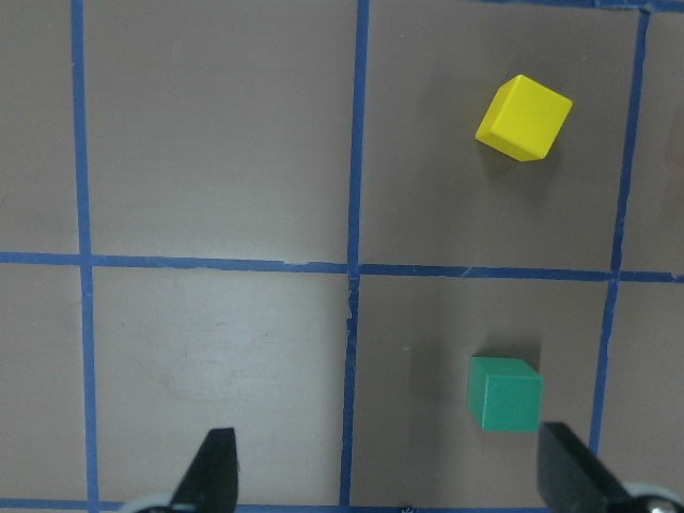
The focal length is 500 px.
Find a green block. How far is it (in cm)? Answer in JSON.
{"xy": [503, 393], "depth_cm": 42.0}
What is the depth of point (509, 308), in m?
0.462
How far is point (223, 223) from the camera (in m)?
0.443
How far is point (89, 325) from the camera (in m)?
0.452
